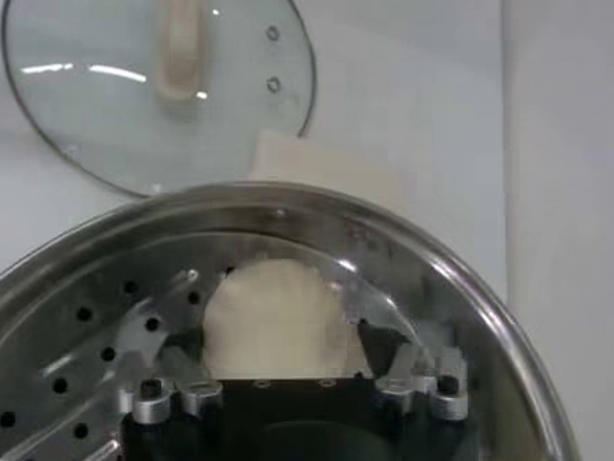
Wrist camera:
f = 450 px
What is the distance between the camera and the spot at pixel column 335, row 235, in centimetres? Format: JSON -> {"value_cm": 25.3}
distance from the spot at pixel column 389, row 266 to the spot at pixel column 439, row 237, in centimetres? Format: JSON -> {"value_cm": 25.3}
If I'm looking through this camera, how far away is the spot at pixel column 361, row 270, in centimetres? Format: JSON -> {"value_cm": 26.0}
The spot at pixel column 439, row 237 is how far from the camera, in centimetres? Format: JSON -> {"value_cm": 49.0}
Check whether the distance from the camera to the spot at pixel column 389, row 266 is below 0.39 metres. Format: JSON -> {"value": true}
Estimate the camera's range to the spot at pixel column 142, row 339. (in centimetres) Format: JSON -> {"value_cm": 23.8}
